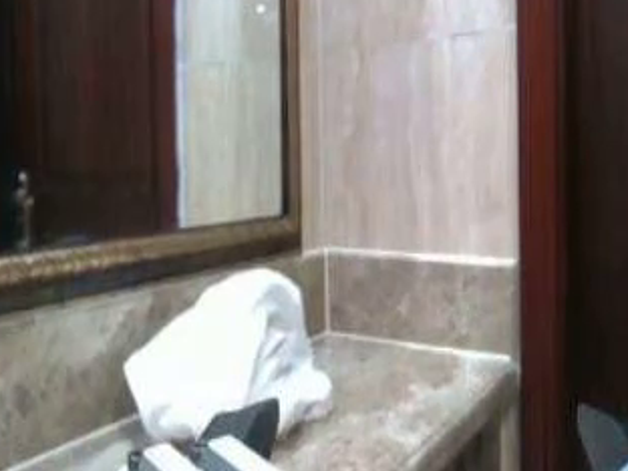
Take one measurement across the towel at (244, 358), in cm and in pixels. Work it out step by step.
Real size ≈ 22.5 cm
Endpoints: (133, 396), (309, 337)
Size in pixels = √((309 − 133)² + (396 − 337)²) = 186 px
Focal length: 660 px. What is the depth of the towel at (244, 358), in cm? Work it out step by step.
Depth = focal length × real size ÷ size in pixels = 660 × 22.5 ÷ 186 = 79.8 cm
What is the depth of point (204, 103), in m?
1.377
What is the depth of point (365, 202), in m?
1.221
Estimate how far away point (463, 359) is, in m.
1.080
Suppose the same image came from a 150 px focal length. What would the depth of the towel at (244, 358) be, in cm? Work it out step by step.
Depth = focal length × real size ÷ size in pixels = 150 × 22.5 ÷ 186 = 18.1 cm
